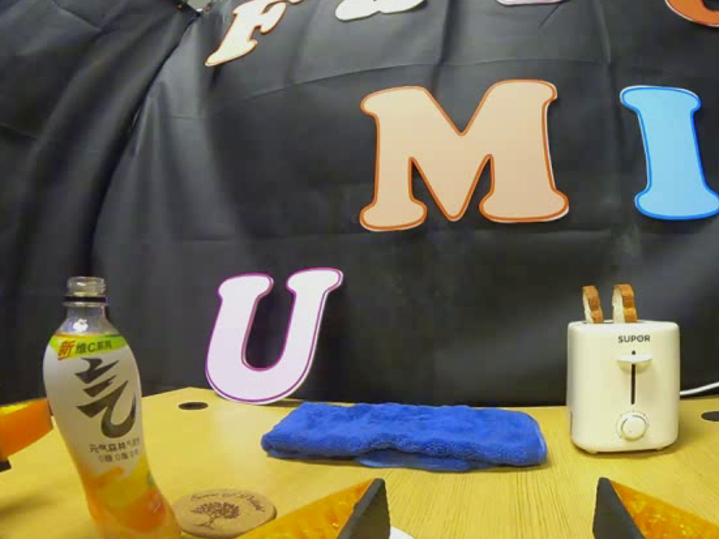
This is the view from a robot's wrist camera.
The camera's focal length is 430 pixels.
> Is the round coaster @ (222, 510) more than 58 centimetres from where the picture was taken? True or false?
False
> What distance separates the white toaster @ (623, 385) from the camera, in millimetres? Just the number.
380
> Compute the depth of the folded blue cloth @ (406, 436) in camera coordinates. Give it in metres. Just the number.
0.447
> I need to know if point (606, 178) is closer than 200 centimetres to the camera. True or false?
True
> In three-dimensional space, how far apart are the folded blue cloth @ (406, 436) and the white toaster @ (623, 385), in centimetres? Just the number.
26.2
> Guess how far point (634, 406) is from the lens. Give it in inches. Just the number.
14.5
